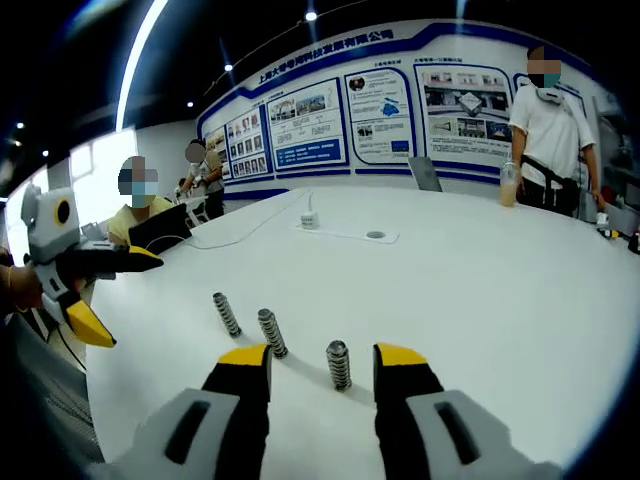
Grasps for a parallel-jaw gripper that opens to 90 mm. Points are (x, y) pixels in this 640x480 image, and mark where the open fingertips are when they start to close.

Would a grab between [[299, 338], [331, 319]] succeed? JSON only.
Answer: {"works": false, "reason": "misses"}

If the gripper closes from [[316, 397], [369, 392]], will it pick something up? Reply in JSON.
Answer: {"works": false, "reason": "misses"}

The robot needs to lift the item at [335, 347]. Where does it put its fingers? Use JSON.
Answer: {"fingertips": [[315, 371], [364, 366]]}

